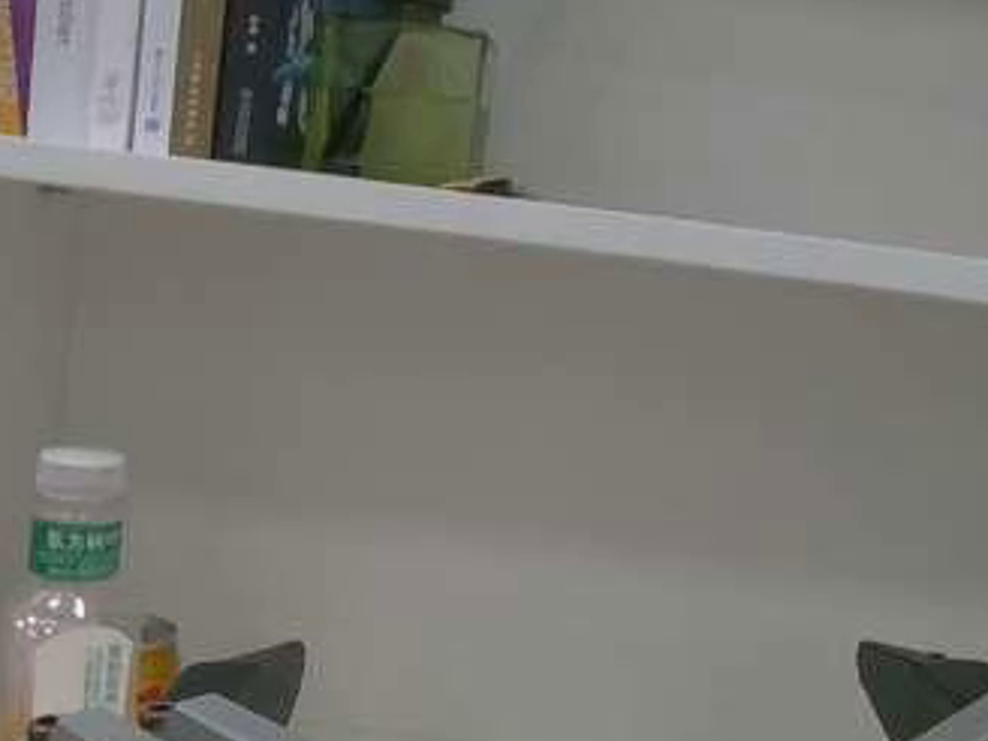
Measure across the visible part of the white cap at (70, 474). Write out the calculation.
Physical size ≈ 3.9 cm
Edge pixels: (37, 474), (125, 474)
Size in the image = 125 - 37 = 88 px
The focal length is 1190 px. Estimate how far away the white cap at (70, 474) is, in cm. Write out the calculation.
Distance = focal length * physical size / size in the image = 1190 * 3.9 / 88 = 52.7 cm
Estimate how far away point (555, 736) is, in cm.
78.5
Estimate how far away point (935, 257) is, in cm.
50.9
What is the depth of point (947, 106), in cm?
73.7
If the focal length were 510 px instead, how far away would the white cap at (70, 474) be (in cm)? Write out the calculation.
Distance = focal length * physical size / size in the image = 510 * 3.9 / 88 = 22.6 cm
